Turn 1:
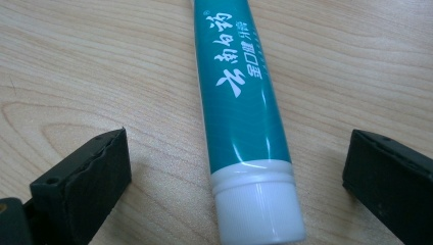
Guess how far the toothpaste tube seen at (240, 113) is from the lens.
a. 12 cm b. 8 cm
b
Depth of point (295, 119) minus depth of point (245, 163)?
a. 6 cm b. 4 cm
b
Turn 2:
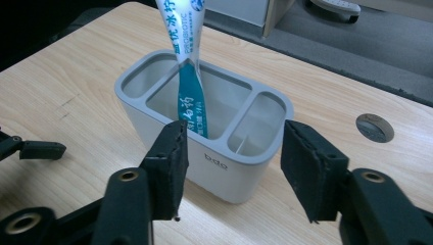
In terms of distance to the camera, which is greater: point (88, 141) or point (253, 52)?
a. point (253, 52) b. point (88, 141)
a
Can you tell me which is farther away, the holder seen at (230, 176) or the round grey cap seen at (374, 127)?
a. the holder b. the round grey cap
b
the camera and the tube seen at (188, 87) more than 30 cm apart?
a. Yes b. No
b
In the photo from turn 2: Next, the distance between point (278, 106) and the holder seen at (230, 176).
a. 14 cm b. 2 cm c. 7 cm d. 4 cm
c
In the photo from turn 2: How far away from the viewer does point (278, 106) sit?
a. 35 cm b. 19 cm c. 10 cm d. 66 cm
b
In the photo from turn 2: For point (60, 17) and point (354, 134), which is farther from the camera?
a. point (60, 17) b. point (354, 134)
a
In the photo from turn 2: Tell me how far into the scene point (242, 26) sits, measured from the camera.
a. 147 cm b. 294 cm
a
